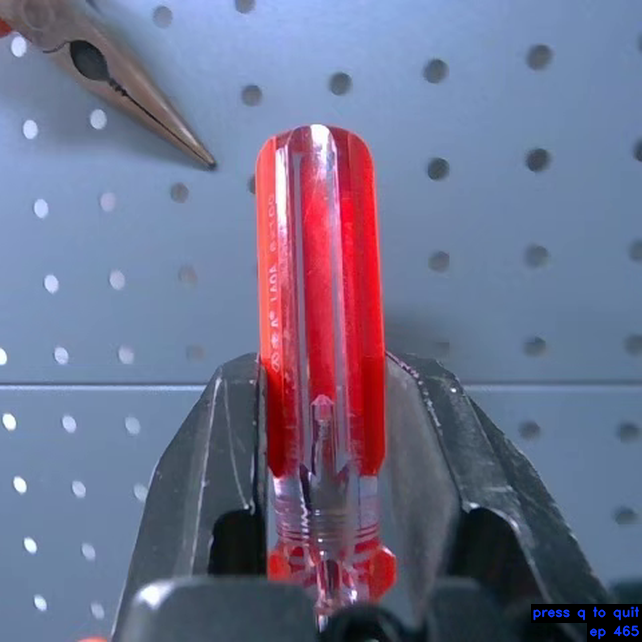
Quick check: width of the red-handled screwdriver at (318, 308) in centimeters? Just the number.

2.1

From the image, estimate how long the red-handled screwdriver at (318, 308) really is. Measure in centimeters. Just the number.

8.6

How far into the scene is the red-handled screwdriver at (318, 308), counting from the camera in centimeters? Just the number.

9.3

